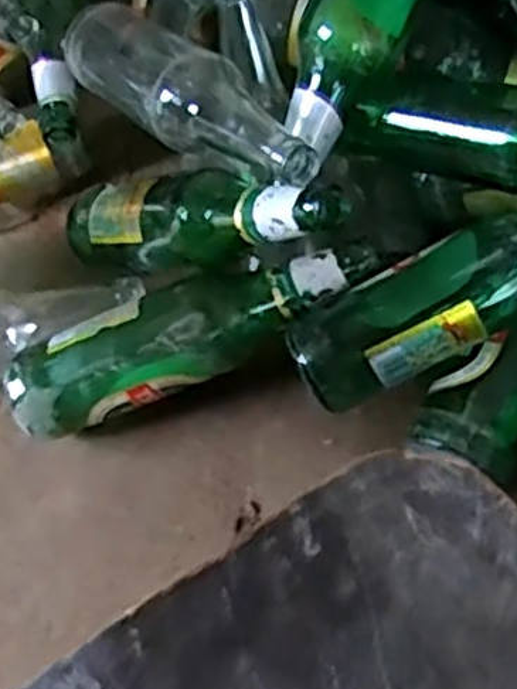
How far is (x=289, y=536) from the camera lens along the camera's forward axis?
0.43 m

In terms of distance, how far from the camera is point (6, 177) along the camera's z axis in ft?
2.40

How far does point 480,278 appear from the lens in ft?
1.94

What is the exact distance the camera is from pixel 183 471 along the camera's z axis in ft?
2.16

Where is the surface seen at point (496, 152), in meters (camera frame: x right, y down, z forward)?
(0.151, -0.123, 0.576)

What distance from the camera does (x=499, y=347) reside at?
59.0cm

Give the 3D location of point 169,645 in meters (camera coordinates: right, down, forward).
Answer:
(-0.040, 0.133, 0.412)

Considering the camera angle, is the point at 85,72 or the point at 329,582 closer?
the point at 329,582

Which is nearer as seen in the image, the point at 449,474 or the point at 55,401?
the point at 449,474

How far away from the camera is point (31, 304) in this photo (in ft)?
2.26

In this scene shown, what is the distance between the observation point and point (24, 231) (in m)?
0.75

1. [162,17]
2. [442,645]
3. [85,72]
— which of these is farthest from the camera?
[162,17]

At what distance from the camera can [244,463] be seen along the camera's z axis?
0.65m

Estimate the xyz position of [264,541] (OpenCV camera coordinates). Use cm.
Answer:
(0.2, 9.1, 43.1)

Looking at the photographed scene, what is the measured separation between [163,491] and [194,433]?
47 mm

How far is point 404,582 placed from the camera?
0.42 m

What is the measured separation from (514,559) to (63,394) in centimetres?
31.5

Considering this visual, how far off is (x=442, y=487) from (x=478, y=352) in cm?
18.2

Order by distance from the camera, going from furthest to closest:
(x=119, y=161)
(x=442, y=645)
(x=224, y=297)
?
(x=119, y=161) > (x=224, y=297) > (x=442, y=645)

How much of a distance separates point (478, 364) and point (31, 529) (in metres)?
0.33

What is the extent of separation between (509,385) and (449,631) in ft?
0.79

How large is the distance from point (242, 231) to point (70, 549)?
25.6 cm

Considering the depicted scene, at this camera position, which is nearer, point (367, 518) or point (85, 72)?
point (367, 518)
